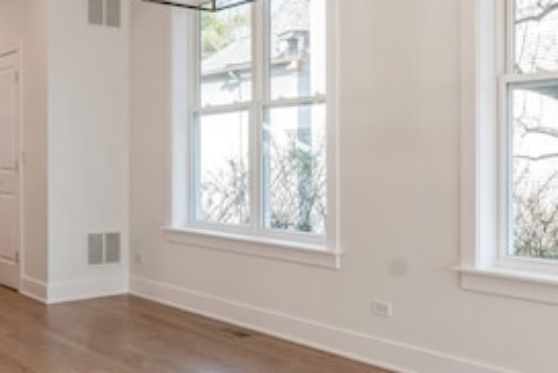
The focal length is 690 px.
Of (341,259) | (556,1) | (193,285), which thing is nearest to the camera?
(556,1)

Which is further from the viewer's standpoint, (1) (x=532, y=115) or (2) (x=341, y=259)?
(2) (x=341, y=259)

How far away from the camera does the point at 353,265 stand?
13.5 ft

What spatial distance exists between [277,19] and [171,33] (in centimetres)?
113

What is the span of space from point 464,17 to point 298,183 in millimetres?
1637

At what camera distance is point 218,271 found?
514 centimetres

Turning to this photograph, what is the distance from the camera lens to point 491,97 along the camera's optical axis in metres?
3.52

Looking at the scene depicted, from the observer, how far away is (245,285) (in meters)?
4.90

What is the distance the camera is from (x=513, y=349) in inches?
133

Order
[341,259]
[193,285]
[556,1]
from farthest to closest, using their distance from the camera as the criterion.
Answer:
[193,285], [341,259], [556,1]

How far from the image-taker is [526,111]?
137 inches

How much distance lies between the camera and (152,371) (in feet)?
12.7

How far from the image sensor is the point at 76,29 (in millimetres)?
5658

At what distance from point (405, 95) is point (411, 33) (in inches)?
13.3

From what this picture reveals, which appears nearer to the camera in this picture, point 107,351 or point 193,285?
point 107,351

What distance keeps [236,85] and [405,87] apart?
1.73m

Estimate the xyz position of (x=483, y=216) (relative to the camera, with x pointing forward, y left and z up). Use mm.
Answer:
(3509, -1025, -146)

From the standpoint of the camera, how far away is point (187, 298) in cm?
541

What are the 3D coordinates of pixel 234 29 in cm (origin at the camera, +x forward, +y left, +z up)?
(518, 34, 120)

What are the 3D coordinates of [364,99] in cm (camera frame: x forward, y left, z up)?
(404, -50, 51)

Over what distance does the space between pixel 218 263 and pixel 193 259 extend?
0.31 metres

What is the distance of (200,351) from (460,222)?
179 centimetres
